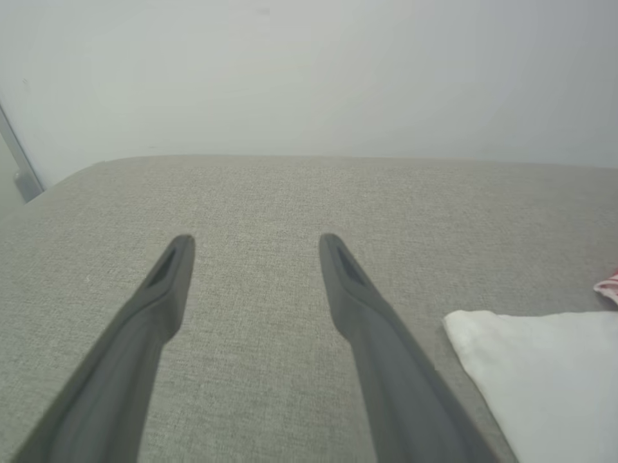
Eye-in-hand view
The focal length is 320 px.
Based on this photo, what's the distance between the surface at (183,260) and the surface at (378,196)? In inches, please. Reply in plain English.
The direct distance between the surface at (183,260) and the surface at (378,196) works out to 10.1 in.
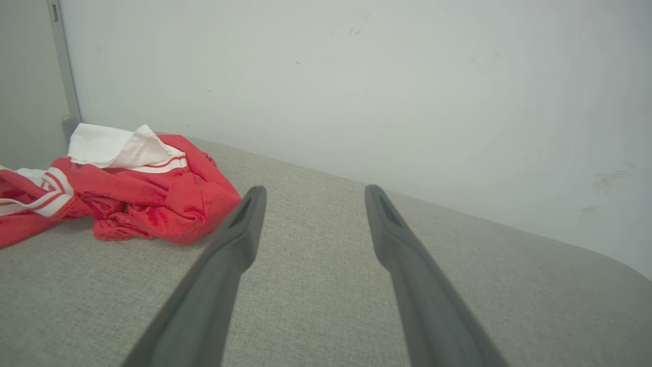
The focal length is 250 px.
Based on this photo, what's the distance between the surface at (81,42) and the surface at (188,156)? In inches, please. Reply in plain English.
The direct distance between the surface at (81,42) and the surface at (188,156) works out to 25.1 in.
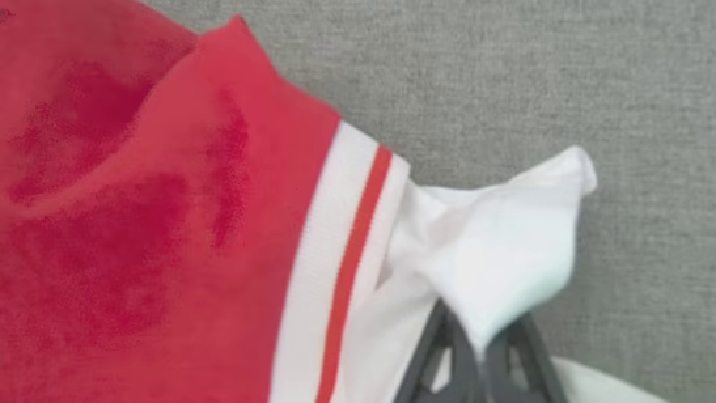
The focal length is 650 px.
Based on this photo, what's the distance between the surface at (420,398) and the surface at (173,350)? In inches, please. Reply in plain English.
The direct distance between the surface at (420,398) and the surface at (173,350) works out to 4.0 in.
